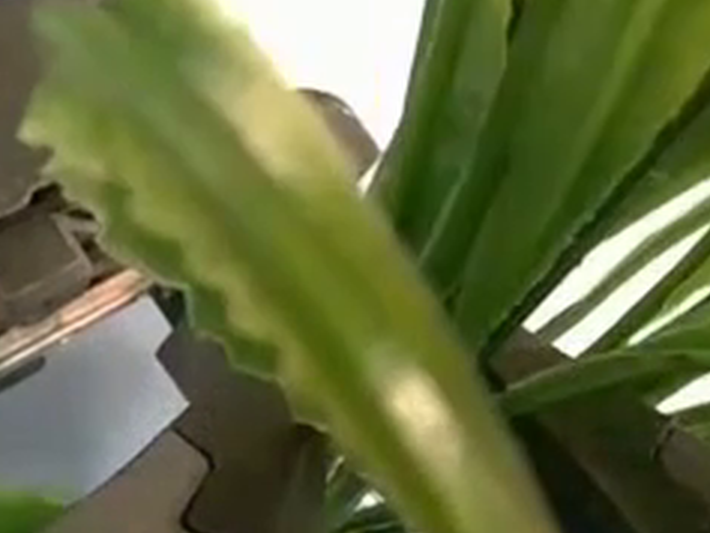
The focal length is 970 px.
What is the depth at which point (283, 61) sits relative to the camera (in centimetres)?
36.0

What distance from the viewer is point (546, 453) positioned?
0.252 feet

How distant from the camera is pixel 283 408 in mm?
79

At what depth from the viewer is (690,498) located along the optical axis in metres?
0.066

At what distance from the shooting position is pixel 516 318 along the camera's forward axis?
3.89 inches

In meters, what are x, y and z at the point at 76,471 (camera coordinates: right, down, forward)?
(-0.074, 0.054, 0.259)

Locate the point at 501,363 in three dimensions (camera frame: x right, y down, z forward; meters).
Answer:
(0.013, 0.009, 0.091)

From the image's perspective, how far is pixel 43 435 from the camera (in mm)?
262

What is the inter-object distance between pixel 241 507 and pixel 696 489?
1.20 inches

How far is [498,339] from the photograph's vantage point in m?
0.095

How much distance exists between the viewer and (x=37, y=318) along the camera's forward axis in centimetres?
20.1

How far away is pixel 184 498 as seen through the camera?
6.5 centimetres

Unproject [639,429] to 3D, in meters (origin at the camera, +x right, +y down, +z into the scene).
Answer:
(0.022, 0.012, 0.077)
